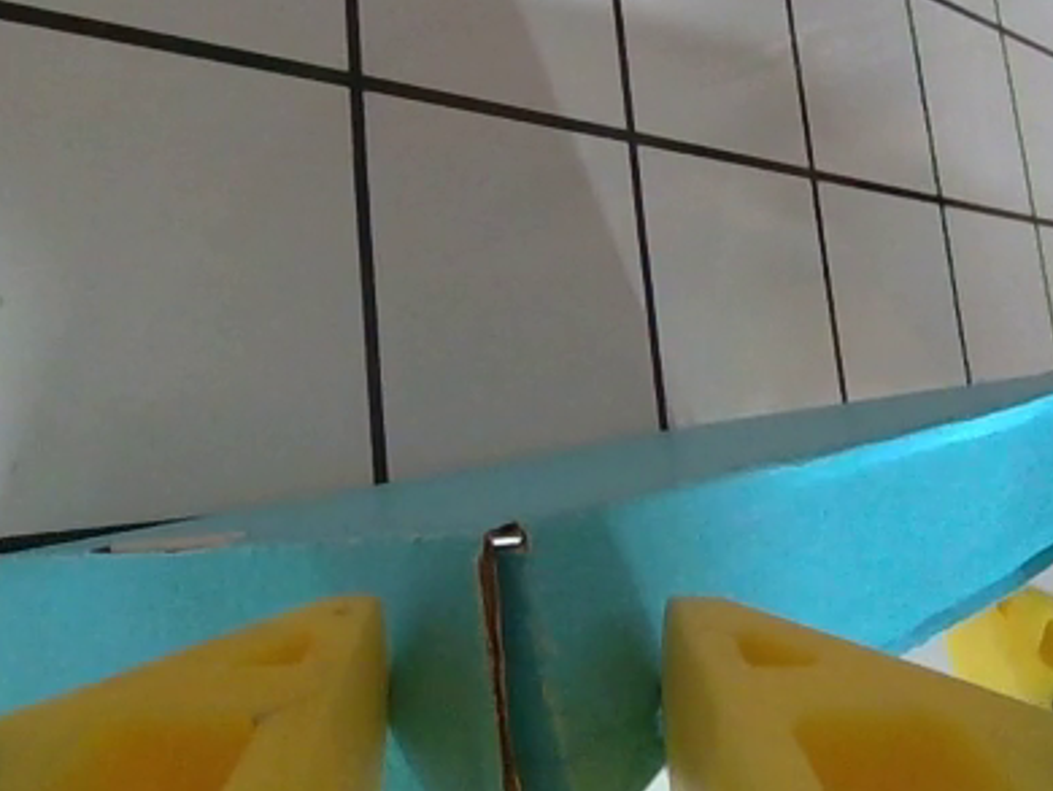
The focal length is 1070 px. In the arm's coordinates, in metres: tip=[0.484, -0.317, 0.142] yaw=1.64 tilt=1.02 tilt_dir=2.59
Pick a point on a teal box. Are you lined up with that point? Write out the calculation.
Teal box: pixel (873, 522)
Where the gripper would land if lowered vertically: (521, 645)
Error right in the picture ≈ 0.054 m
Error up in the picture ≈ 0.012 m
Picture right, in the arm's axes = (cos(yaw), sin(yaw)) = (cos(1.64), sin(1.64)) = (-0.069, 0.998)
Picture up, in the arm's axes = (-sin(yaw), cos(yaw)) = (-0.998, -0.069)
Move = error right · picture right + error up · picture up = 0.054 · (-0.069, 0.998) + 0.012 · (-0.998, -0.069) = (-0.016, 0.053) m
Target = tip + move = (0.484, -0.317) + (-0.016, 0.053) = (0.468, -0.264) m
Distance to move = √((-0.016)² + 0.053²) = 0.055 m
Lined up (within 0.02 m)? 0.055 ≥ 0.02, so no
